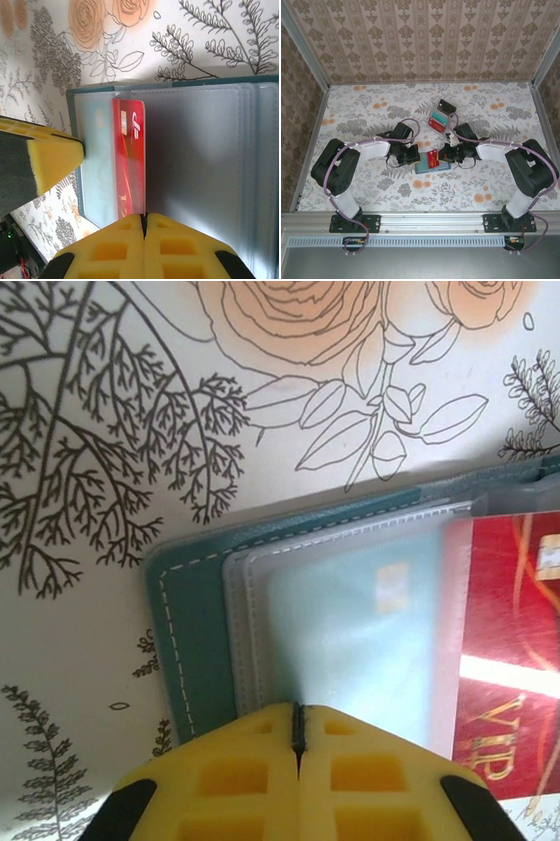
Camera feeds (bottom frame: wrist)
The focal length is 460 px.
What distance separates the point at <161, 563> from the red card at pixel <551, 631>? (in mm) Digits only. 90
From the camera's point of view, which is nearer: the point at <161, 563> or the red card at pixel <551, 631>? point at <161, 563>
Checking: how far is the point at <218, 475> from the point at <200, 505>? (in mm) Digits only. 6
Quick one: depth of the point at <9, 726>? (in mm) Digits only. 72
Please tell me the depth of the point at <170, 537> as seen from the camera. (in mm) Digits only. 74
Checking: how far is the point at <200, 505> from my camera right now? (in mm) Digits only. 75
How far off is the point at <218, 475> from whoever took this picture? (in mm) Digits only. 75
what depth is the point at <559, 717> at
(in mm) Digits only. 117
